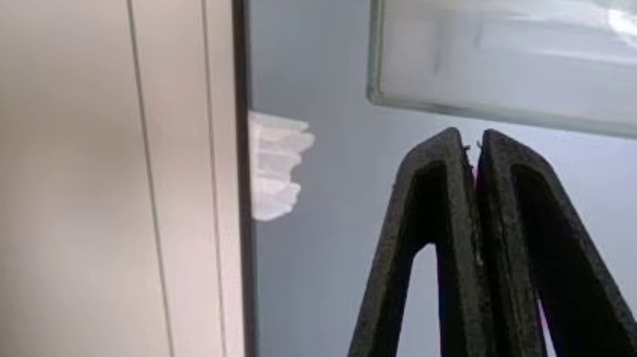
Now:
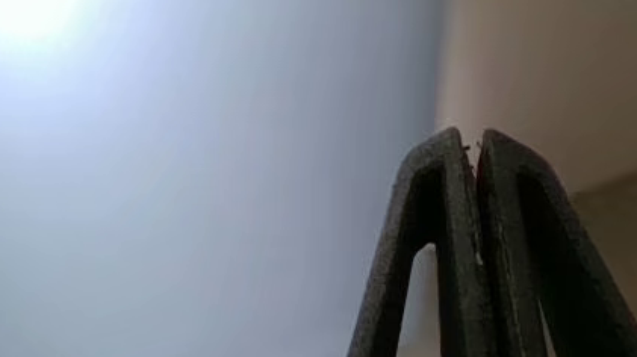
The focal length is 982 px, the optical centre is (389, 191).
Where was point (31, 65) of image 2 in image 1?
hidden
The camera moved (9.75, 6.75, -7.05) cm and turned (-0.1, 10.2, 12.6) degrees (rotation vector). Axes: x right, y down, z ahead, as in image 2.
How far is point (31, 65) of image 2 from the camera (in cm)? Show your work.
In image 1: hidden, so can't triangulate
Depth ~ 75.7 cm
